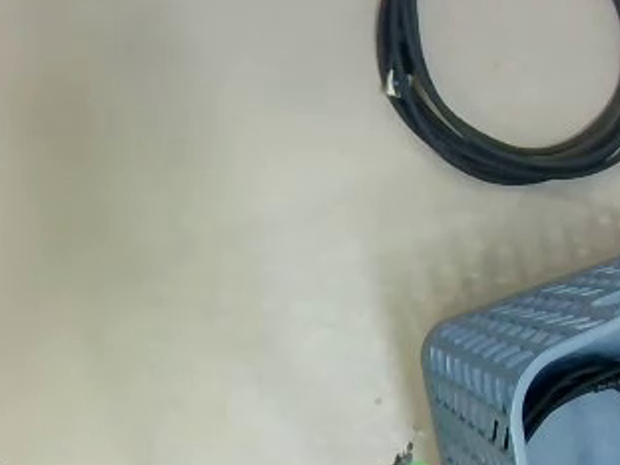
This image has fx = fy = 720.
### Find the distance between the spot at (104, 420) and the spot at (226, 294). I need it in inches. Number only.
3.5

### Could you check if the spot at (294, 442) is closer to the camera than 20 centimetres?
no

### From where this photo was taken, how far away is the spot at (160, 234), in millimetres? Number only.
343

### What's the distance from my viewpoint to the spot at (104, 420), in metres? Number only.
0.341

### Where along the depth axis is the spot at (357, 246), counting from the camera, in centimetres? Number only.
36.3

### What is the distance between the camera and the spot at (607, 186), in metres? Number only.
0.392

